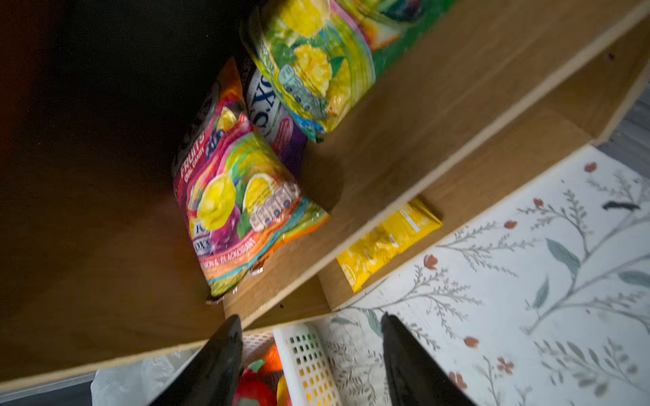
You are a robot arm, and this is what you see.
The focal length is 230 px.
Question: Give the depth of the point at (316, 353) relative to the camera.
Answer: roughly 28.8 centimeters

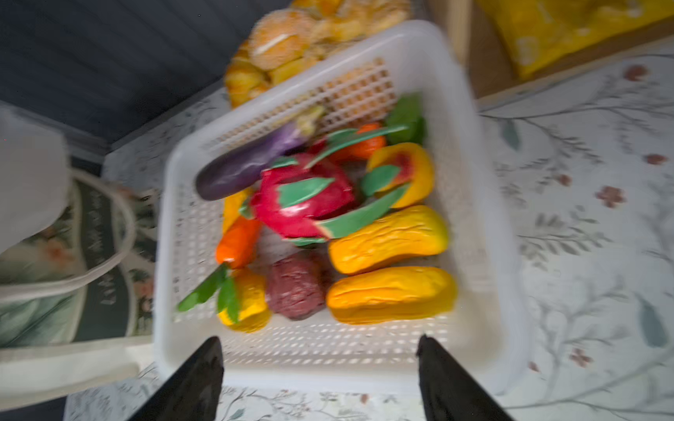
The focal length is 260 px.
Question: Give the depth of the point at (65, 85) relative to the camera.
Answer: roughly 49.2 centimeters

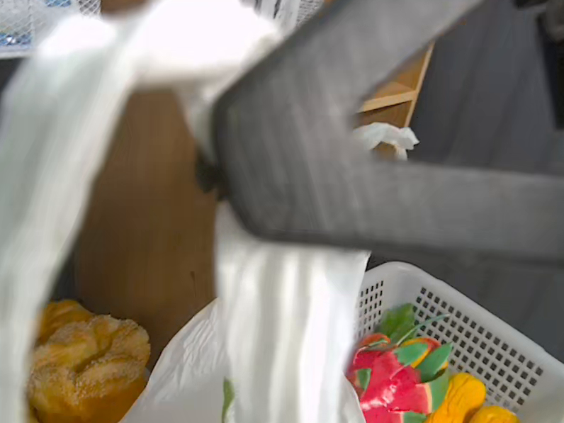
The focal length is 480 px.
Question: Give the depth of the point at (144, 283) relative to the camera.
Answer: roughly 52.4 centimeters

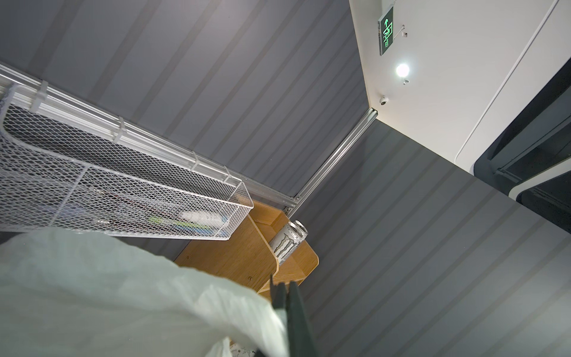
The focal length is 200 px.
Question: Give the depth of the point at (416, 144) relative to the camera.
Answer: roughly 72.2 centimeters

